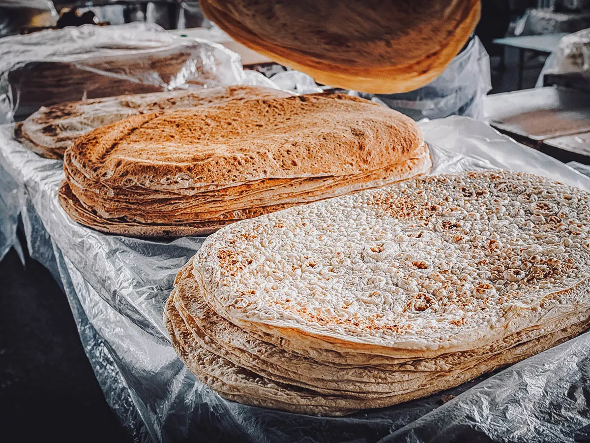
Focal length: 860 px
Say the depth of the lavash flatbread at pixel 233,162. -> Roughly 125.1 centimetres.
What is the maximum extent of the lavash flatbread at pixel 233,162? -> My estimate is 55.0 centimetres.
